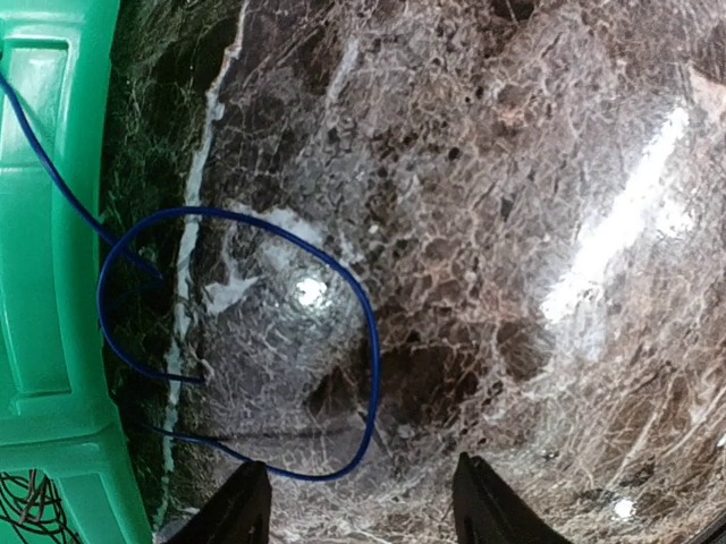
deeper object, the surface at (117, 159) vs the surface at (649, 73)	the surface at (117, 159)
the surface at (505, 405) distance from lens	9 centimetres
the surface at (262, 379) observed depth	11 centimetres
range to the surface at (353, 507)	12 centimetres
